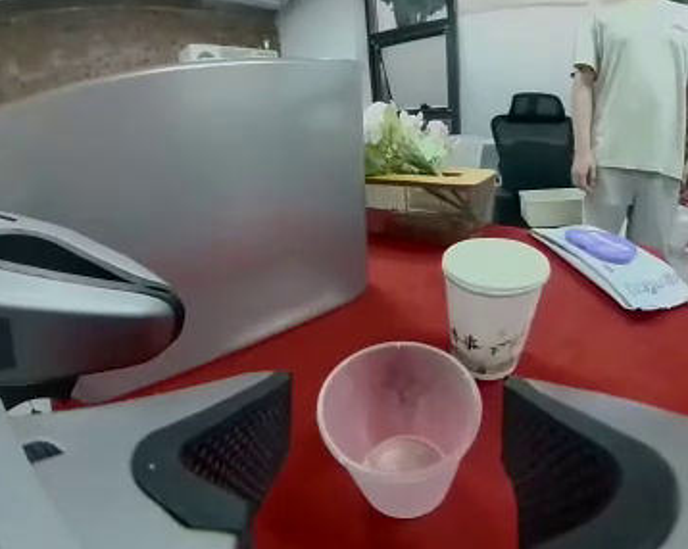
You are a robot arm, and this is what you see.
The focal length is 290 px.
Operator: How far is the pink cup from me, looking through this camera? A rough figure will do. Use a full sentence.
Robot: In camera coordinates, the pink cup has a depth of 122 mm.
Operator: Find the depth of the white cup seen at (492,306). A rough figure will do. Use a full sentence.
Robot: The white cup seen at (492,306) lies at roughly 155 mm from the camera.
